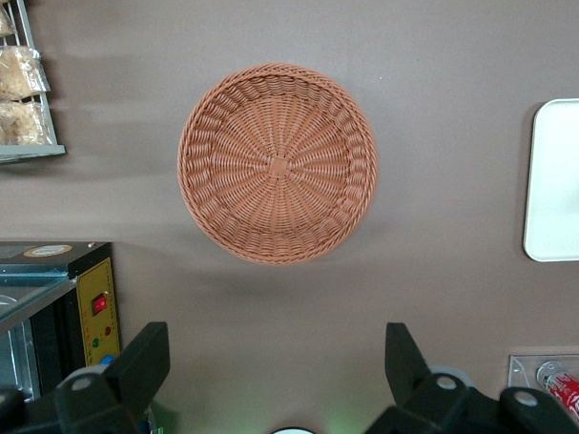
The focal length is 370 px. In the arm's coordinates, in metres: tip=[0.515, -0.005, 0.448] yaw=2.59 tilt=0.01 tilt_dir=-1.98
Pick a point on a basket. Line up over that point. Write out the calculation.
Basket: pixel (278, 162)
Where the gripper would land: (299, 199)
Error right in the image ≈ -0.032 m
Error up in the image ≈ 0.059 m
Image right, in the arm's axes = (cos(yaw), sin(yaw)) = (cos(2.59), sin(2.59)) = (-0.852, 0.524)
Image up, in the arm's axes = (-sin(yaw), cos(yaw)) = (-0.524, -0.852)
Move = error right × image right + error up × image up = -0.032 × (-0.852, 0.524) + 0.059 × (-0.524, -0.852) = (-0.004, -0.067) m
New position = tip + move = (0.515, -0.005) + (-0.004, -0.067) = (0.511, -0.072) m
Distance to move = √((-0.004)² + (-0.067)²) = 0.067 m
Lined up already (within 0.02 m)? 0.067 ≥ 0.02, so no
